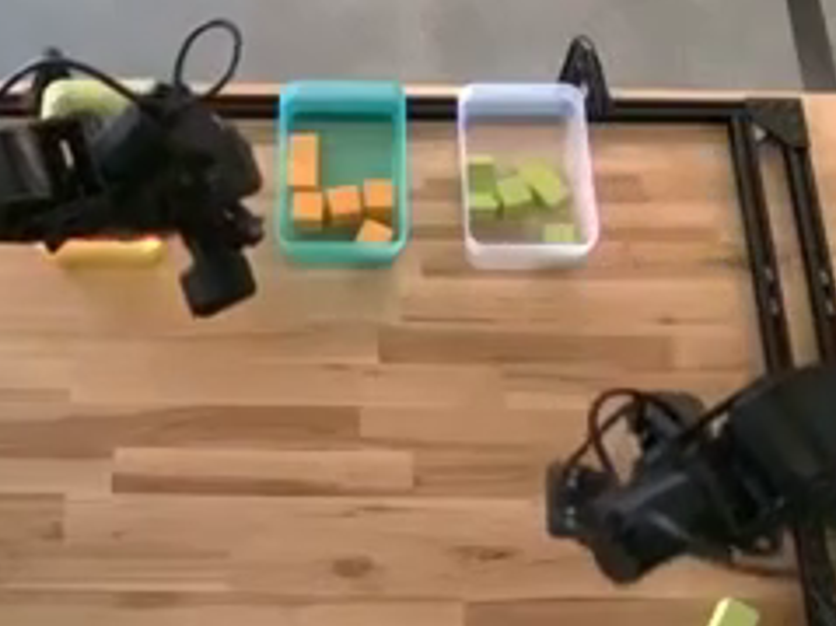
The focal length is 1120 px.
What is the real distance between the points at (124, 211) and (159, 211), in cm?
3.7
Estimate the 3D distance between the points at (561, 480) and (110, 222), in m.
0.382
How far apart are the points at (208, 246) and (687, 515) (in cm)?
42.1
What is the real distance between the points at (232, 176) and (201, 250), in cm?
8.0
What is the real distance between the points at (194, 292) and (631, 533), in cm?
38.8
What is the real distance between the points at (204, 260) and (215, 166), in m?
0.081
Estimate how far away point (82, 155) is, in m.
0.783
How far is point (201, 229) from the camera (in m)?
0.908
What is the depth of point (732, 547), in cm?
85.2
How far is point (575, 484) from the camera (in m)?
0.815
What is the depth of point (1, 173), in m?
0.755
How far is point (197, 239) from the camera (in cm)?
90.4
